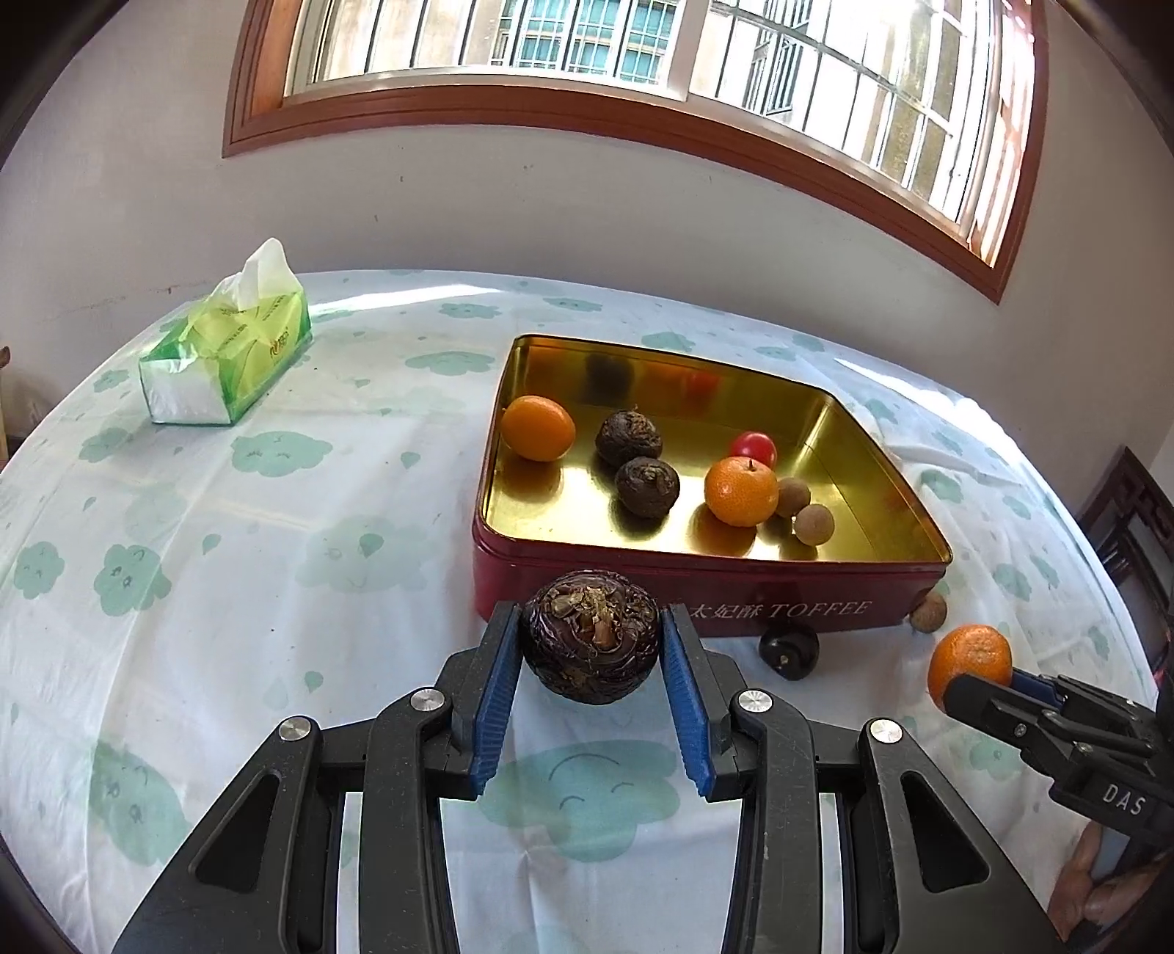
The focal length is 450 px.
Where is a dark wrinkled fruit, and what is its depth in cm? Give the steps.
Pixel: (593, 627)
Endpoints: (523, 627), (659, 646)
Size in the image = √((659 - 523)² + (646 - 627)²) = 137 px
Physical size ≈ 3.5 cm
Distance = focal length · physical size / size in the image = 450 · 3.5 / 137 = 11.5 cm
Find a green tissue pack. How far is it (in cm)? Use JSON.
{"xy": [218, 359], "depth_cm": 20.3}
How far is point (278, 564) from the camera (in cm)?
16.7
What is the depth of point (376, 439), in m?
0.244
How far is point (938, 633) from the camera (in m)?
0.200
